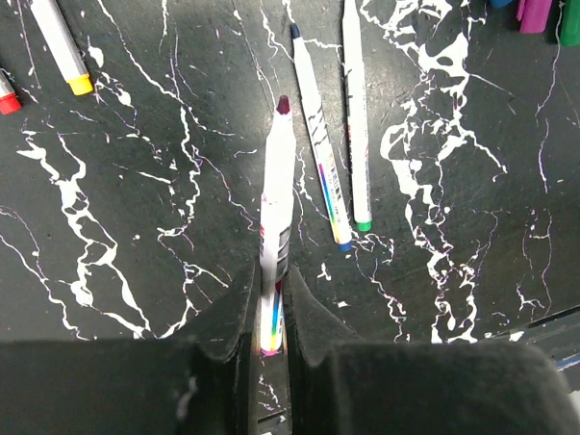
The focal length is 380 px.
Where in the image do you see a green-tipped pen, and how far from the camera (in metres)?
(356,114), 0.202 metres

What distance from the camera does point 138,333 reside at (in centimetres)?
26.1

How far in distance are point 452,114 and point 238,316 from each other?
188 millimetres

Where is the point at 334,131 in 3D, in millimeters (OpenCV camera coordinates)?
(25, -48, 214)

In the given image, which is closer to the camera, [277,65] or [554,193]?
[277,65]

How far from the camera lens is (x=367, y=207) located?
23.0 centimetres

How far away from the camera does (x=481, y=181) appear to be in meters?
0.247

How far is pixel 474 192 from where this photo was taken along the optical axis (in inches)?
9.85

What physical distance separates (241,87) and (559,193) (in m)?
0.226

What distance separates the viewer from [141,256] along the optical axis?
0.232 meters

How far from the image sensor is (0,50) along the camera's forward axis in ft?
0.550

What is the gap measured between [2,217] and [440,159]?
0.258 metres

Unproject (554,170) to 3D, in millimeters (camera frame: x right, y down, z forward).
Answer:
(174, -31, 252)

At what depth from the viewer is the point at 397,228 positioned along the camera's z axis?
0.832 feet

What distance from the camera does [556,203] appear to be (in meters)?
0.266

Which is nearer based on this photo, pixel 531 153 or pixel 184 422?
pixel 184 422

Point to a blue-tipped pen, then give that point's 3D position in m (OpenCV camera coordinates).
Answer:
[319, 156], at (0.016, -0.034, 0.210)

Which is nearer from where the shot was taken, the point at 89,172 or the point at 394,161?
the point at 89,172

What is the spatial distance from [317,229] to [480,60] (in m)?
0.132
